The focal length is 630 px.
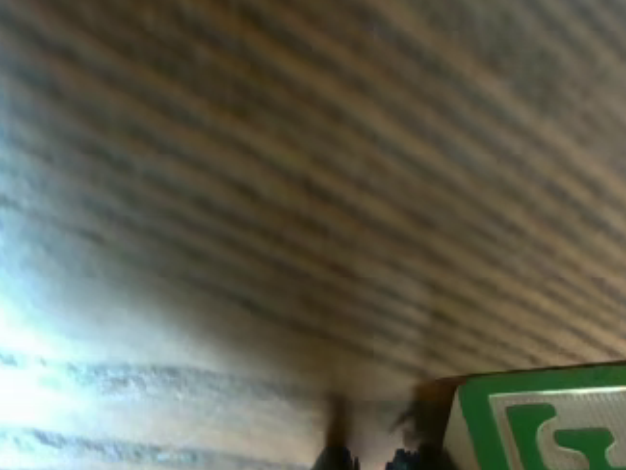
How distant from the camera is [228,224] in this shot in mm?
66

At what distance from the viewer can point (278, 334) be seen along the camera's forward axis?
77 mm

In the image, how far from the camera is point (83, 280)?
6.9 centimetres

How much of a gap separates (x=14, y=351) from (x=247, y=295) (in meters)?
0.028

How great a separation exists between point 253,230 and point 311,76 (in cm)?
1.8

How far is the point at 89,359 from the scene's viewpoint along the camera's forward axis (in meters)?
0.077

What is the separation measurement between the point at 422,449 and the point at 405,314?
0.028 meters

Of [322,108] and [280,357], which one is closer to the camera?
[322,108]

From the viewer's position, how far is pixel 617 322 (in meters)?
0.081

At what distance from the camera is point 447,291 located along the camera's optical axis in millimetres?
75

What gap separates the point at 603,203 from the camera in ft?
0.224

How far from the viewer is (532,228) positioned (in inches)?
2.74

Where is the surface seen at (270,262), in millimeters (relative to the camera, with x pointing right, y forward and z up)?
(-4, 70, -3)

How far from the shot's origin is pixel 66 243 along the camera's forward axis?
0.217 ft

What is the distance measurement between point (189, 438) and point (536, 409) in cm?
4.8

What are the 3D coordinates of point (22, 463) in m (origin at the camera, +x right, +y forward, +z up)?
(-0.040, 0.088, -0.031)

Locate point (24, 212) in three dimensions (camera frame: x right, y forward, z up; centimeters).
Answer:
(-2.8, 6.4, 0.2)

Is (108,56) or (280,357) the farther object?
(280,357)

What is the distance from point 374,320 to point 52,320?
0.037 metres

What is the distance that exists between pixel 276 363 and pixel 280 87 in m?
0.037
